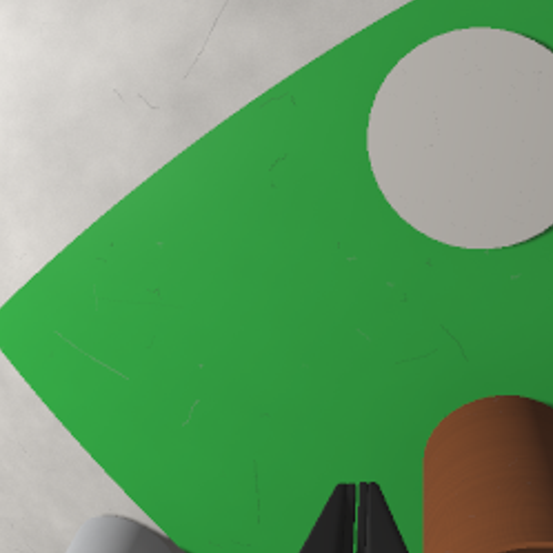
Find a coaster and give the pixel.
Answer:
(480, 138)

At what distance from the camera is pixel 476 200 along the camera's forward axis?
238 millimetres

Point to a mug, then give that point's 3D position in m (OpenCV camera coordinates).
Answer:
(523, 500), at (0.090, 0.083, 0.202)

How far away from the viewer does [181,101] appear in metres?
0.26

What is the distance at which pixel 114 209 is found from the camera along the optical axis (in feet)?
0.91

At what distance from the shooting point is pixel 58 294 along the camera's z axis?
301 mm

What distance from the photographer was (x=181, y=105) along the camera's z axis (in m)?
0.26

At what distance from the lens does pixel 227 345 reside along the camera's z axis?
0.955ft

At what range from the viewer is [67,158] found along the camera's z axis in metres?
0.28
